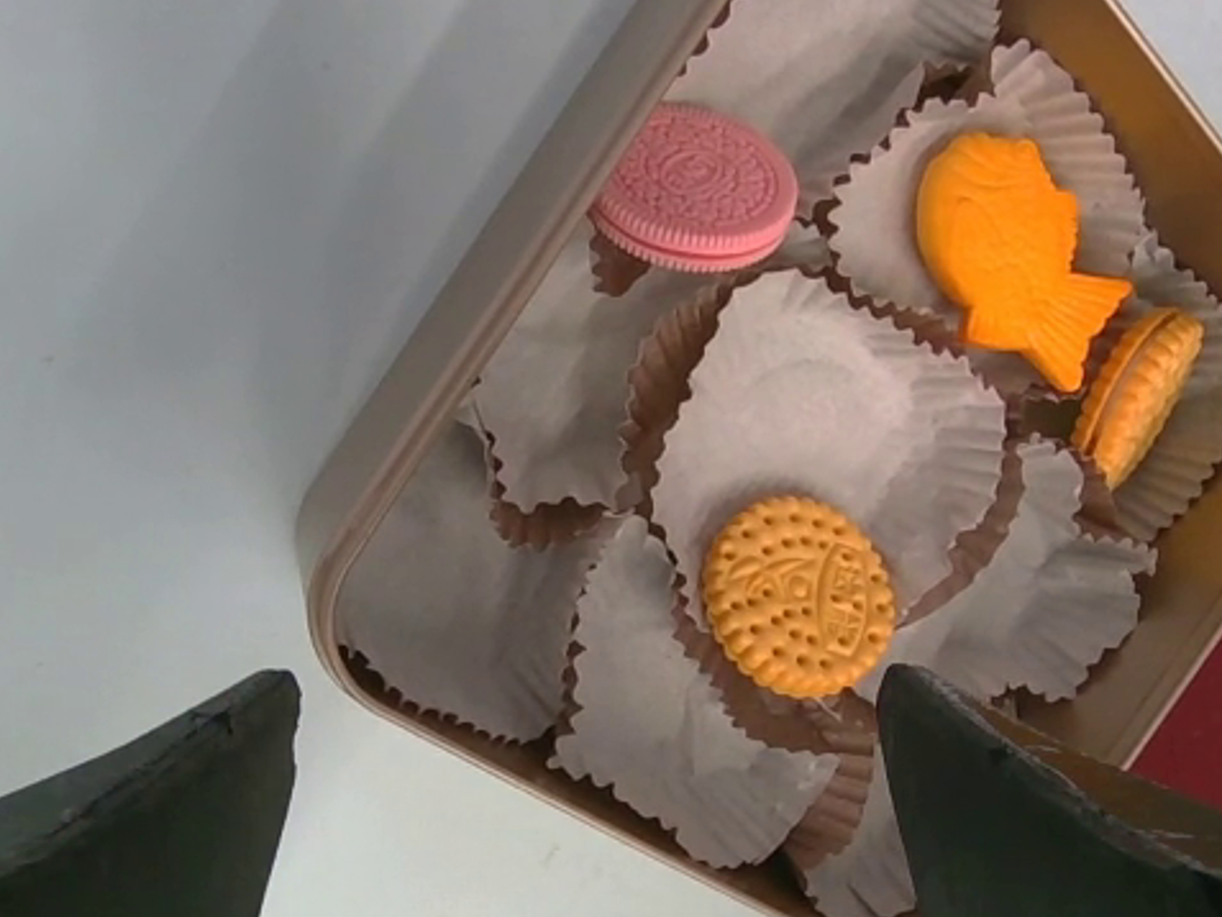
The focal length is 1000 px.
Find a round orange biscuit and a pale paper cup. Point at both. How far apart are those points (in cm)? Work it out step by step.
Round orange biscuit: at (798, 587), depth: about 23.3 cm
Pale paper cup: at (649, 731), depth: about 23.7 cm
Offset across the image: about 4.8 cm
Depth offset = 23.7 - 23.3 = 0.4 cm
Straight-line distance = sqrt(offset across the image^2 + depth offset^2) = sqrt(4.8^2 + 0.4^2) = 4.8 cm
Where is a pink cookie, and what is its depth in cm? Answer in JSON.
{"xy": [700, 193], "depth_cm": 19.6}
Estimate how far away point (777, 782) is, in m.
0.253
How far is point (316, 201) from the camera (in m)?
0.201
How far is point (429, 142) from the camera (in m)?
0.205
